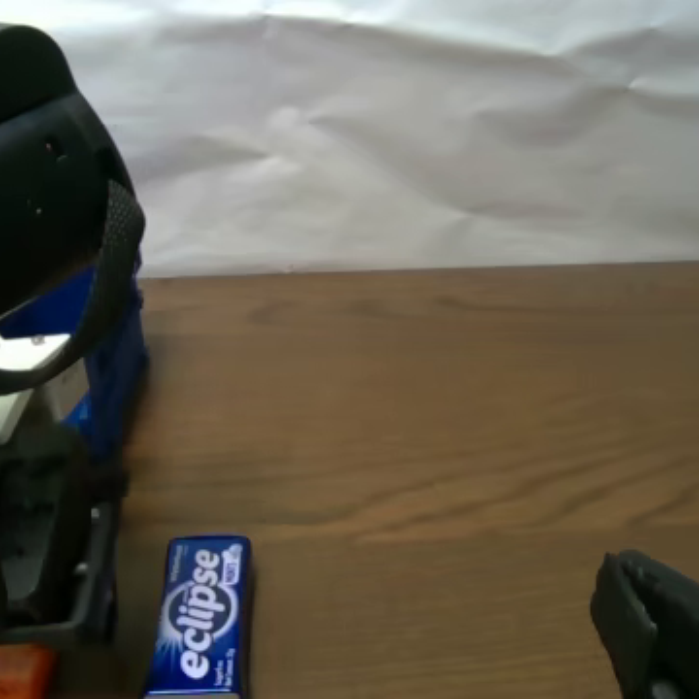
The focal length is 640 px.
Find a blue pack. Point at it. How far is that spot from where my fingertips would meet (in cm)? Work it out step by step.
Where the fingertips would meet: pixel (307, 551), depth ≈ 9.9 cm
Blue pack: pixel (204, 612), depth ≈ 26.5 cm
Ahead = object depth - fingertip depth = 26.5 - 9.9 = 16.6 cm
Right of the fingertips ≈ -4.2 cm
Down from the fingertips ≈ 7.7 cm
Straight-line distance = √(ahead² + right² + down²) = √(16.6² + (-4.2)² + 7.7²) = 18.8 cm
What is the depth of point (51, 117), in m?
0.155
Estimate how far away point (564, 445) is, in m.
0.391
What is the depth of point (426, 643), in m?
0.275
